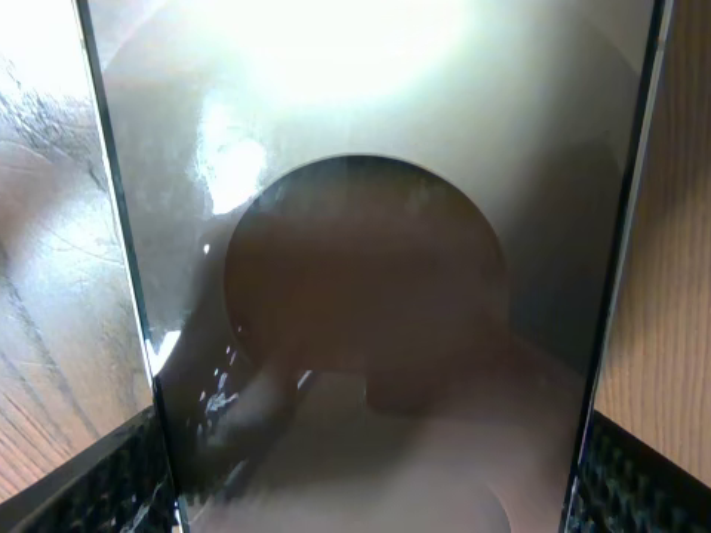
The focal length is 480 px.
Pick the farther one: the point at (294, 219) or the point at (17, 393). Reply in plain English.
The point at (17, 393) is the more distant one.
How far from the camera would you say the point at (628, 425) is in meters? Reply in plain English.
0.20 meters, roughly.
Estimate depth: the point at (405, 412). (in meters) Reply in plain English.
It's roughly 0.09 meters from the lens.
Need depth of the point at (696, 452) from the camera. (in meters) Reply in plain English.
Approximately 0.21 meters.
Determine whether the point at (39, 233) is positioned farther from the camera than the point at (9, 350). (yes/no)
No
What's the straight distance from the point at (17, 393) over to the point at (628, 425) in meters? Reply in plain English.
~0.25 meters
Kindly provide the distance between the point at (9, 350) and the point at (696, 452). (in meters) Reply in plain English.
The distance is about 0.29 meters.
